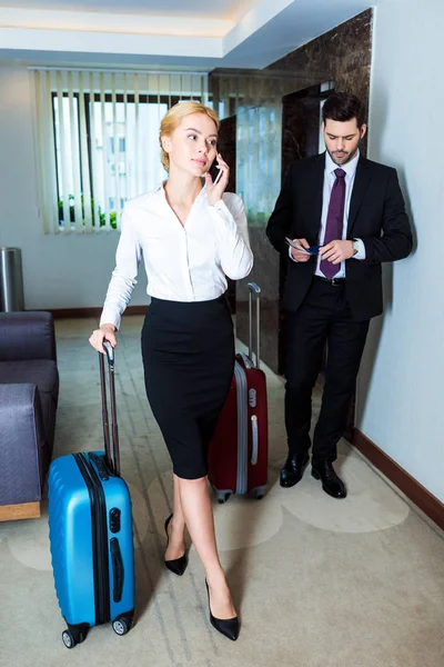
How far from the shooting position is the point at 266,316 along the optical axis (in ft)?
16.7

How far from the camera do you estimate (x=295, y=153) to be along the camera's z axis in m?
4.45

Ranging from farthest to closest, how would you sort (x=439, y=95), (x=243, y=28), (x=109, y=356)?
1. (x=243, y=28)
2. (x=439, y=95)
3. (x=109, y=356)

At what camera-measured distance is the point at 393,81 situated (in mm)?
3045

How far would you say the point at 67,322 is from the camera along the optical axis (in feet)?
22.2

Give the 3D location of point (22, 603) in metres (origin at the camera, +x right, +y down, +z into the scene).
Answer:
(-0.68, 0.92, 2.27)

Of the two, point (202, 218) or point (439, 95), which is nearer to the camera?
point (202, 218)

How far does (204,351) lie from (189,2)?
3396 mm

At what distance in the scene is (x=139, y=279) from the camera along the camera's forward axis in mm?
7195

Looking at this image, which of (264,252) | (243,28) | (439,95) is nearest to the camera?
(439,95)

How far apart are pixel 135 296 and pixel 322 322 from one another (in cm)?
444

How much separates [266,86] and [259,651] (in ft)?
12.9

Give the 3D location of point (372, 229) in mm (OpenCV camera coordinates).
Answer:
(648, -447, 2854)

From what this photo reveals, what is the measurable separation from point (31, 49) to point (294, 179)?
8.97 feet

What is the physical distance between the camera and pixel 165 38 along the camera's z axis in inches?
191

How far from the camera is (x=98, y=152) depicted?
6.55 metres

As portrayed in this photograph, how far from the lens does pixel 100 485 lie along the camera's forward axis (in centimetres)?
200

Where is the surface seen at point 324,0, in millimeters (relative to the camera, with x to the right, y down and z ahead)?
(488, -1579, 3148)

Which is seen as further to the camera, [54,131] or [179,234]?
[54,131]

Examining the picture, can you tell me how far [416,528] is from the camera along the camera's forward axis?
276 centimetres

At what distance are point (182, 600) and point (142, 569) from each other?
25 centimetres

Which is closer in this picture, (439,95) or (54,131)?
(439,95)

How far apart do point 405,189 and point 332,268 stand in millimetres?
518
